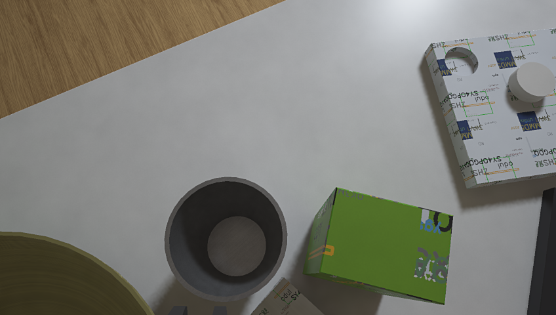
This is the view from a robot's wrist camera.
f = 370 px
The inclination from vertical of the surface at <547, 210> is 0°.
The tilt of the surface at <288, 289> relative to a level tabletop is 51°.
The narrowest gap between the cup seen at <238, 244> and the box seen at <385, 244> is 0.8 inches.
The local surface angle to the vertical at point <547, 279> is 89°.
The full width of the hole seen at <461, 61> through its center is 1.2 inches.
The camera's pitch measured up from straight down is 18°.
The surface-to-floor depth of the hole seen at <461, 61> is 0.3 inches.
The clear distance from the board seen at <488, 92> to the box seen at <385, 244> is 3.2 inches.
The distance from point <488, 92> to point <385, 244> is 8.6 inches.
